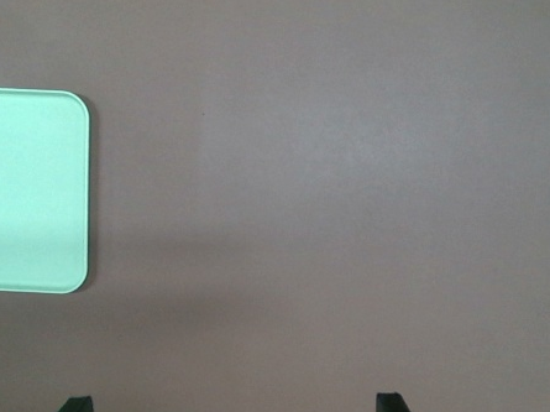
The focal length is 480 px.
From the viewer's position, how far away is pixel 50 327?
2.097 ft

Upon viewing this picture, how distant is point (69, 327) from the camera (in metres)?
0.639

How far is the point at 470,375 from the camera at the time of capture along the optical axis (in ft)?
2.143

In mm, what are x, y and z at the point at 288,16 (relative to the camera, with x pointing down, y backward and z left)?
(-243, -625, -17)

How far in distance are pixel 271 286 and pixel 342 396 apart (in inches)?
7.26

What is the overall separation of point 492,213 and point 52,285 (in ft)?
1.961

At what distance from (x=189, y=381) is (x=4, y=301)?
27.5 cm

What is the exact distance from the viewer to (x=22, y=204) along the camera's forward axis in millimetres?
628

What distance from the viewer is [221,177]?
634 millimetres

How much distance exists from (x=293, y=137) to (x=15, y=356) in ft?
1.586

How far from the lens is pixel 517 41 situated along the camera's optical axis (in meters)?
0.632

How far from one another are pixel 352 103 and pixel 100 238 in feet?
1.241

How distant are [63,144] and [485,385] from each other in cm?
65.9

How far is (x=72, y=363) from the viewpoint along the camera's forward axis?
642 millimetres

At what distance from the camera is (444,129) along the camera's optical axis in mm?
636

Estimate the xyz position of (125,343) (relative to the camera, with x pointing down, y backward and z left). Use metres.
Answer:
(0.188, -0.642, 0.205)

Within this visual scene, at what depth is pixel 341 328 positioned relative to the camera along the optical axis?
64.7 cm

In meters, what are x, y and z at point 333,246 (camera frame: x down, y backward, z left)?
(0.055, -0.641, -0.078)
